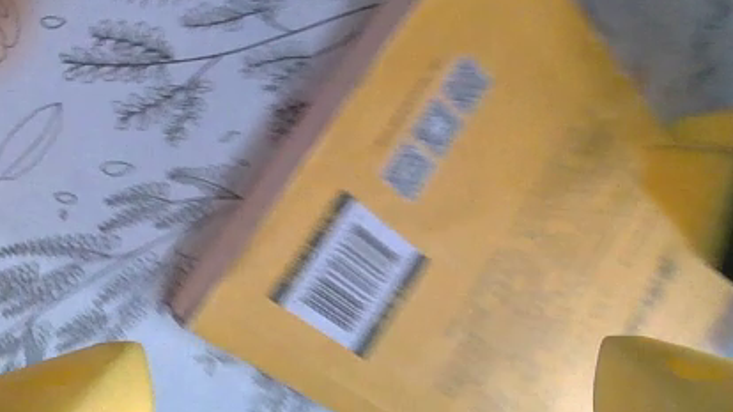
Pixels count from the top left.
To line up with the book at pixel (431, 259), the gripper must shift right.
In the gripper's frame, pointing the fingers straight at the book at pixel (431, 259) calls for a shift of 1.9 centimetres to the right and 5.4 centimetres down.
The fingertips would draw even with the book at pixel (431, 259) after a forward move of 9.6 centimetres.
